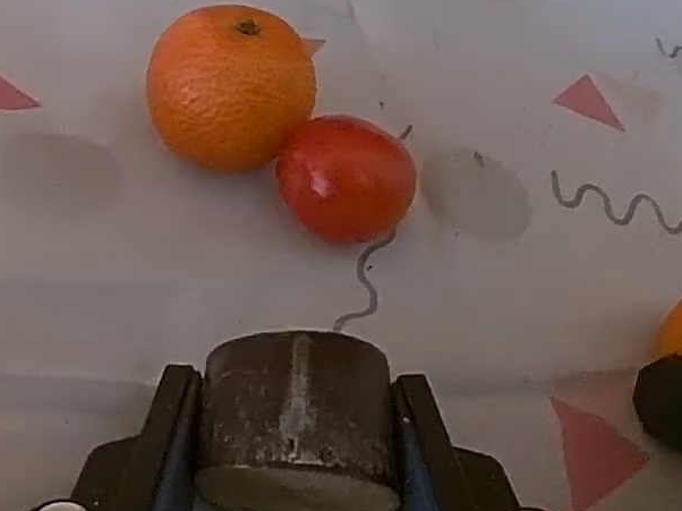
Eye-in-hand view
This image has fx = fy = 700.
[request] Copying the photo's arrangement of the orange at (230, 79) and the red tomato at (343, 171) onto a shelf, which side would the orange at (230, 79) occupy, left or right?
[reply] left
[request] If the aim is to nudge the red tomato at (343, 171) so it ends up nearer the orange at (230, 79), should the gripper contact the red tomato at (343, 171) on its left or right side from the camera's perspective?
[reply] right
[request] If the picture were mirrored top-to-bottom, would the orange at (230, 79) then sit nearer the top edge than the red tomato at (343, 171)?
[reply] no
